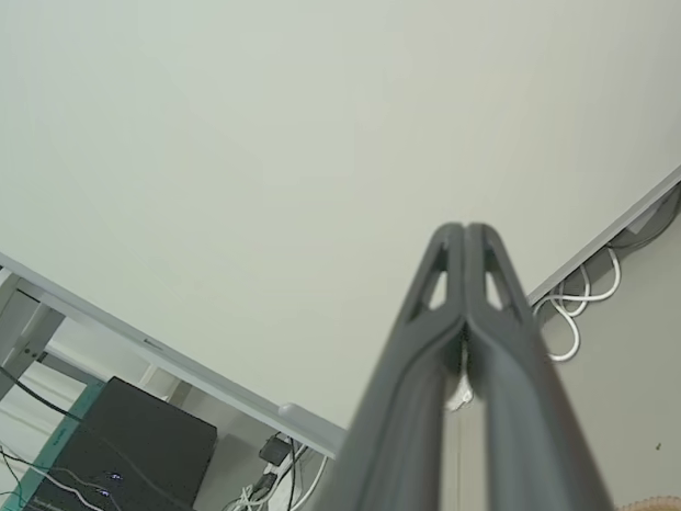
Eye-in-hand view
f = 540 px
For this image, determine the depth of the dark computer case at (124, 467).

206.2 cm

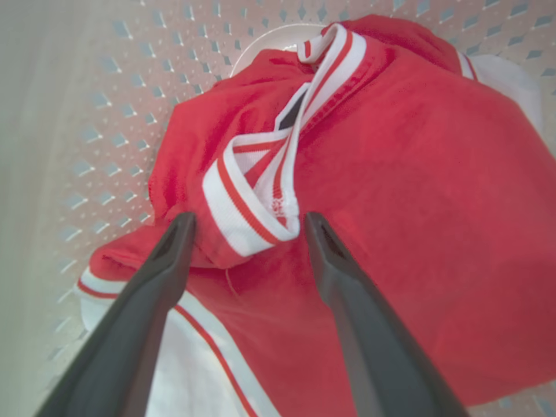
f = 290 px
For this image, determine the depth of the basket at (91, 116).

10.3 cm

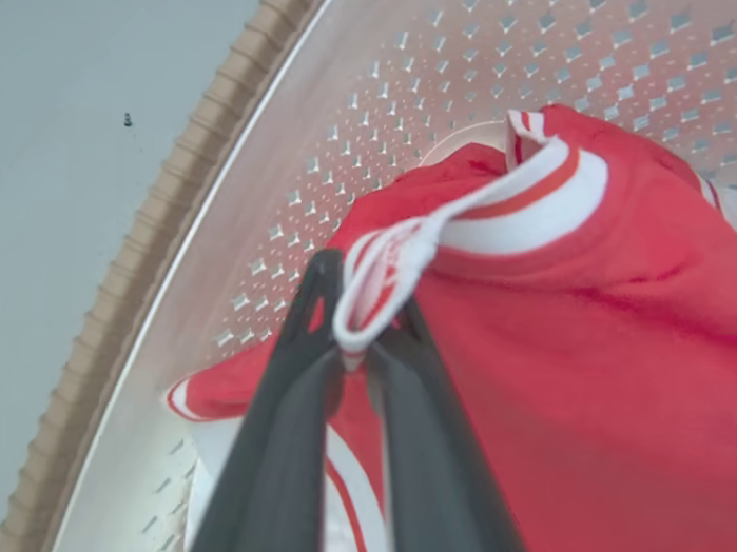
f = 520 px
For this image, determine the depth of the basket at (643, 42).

15.7 cm

